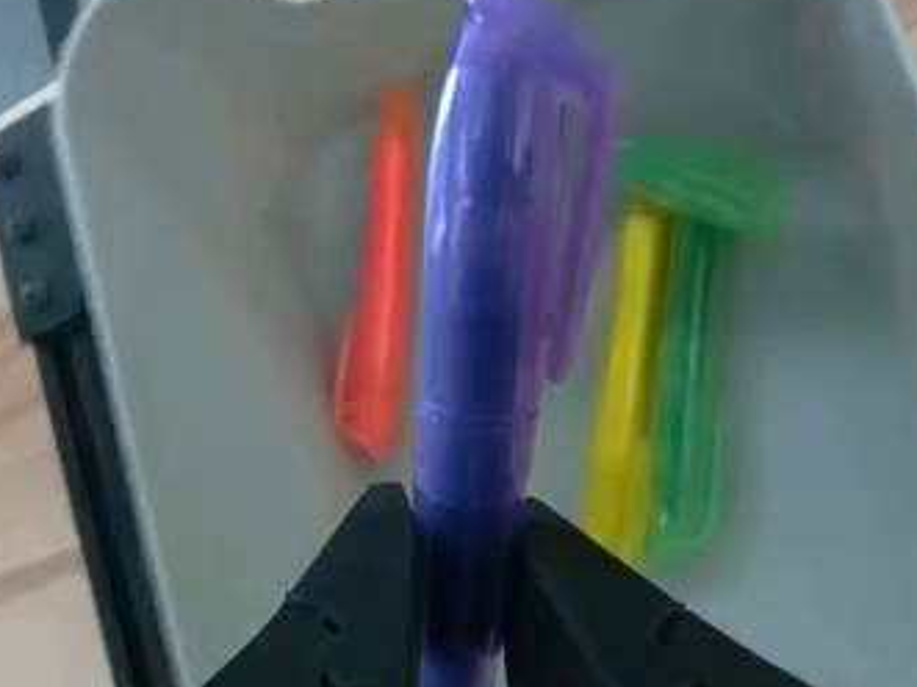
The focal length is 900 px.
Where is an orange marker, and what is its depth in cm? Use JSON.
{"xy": [375, 281], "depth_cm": 20.7}
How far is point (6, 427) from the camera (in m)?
0.269
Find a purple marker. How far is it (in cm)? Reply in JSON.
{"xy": [488, 344], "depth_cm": 8.4}
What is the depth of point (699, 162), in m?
0.187
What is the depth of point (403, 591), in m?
0.078
